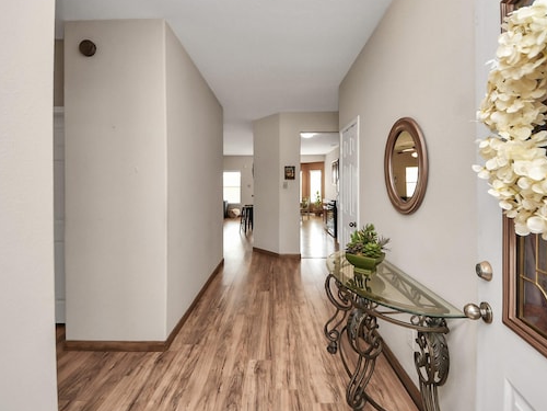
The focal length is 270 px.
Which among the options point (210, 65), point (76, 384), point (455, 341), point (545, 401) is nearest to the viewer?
point (545, 401)

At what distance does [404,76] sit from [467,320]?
4.86 feet

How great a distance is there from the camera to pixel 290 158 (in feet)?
16.4

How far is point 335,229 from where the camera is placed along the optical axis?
6920 millimetres

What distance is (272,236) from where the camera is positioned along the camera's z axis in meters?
5.11

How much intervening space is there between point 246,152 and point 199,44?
25.4 ft

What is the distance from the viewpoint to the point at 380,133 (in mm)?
2206

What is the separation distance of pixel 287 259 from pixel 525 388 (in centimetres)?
428

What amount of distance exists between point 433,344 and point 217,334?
5.72 feet

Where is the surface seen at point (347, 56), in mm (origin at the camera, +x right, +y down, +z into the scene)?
(763, -1549, 2738)

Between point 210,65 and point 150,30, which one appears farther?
point 210,65

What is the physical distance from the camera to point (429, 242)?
152 centimetres

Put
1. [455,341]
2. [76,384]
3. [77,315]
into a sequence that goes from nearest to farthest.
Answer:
1. [455,341]
2. [76,384]
3. [77,315]

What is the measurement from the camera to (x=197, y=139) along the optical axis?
2.99 m

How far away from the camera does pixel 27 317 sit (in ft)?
2.34

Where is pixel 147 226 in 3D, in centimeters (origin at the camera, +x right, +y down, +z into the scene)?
(-102, 16, 213)

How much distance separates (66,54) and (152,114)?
0.83m

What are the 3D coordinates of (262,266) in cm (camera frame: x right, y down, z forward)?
(-20, 102, 450)

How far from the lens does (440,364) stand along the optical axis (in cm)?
128

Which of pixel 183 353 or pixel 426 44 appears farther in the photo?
pixel 183 353

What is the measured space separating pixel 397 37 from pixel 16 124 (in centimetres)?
217

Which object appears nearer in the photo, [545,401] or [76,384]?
[545,401]

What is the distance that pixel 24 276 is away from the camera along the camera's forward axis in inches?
27.7
